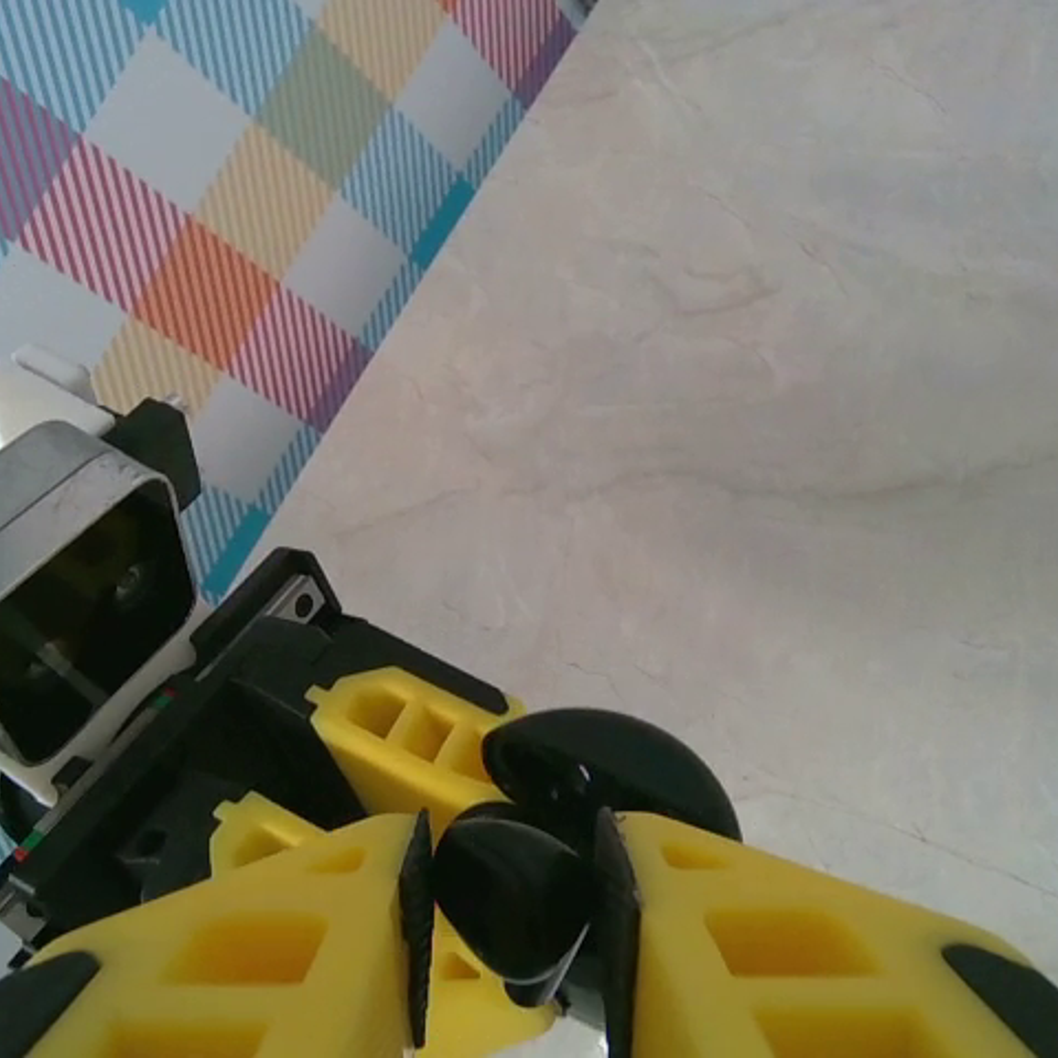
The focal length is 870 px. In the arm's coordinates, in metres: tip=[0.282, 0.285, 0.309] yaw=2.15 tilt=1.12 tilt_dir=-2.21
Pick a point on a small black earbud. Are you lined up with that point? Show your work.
Small black earbud: at (503, 887)
Going straight down, the gripper lands at: (512, 858)
Gap right in the picture ~ 0.004 m
Gap up in the picture ~ -0.004 m
Picture right, in the arm's axes = (cos(yaw), sin(yaw)) = (cos(2.15), sin(2.15)) = (-0.547, 0.837)
Picture up, in the arm's axes = (-sin(yaw), cos(yaw)) = (-0.837, -0.547)
Move = gap right * picture right + gap up * picture up = 0.004 * (-0.547, 0.837) + (-0.004) * (-0.837, -0.547) = (0.001, 0.006) m
Goal = tip + move = (0.282, 0.285) + (0.001, 0.006) = (0.283, 0.291) m
Distance to move = sqrt(0.001**2 + 0.006**2) = 0.006 m
Lined up (within 0.02 m)? 0.006 < 0.02, so yes
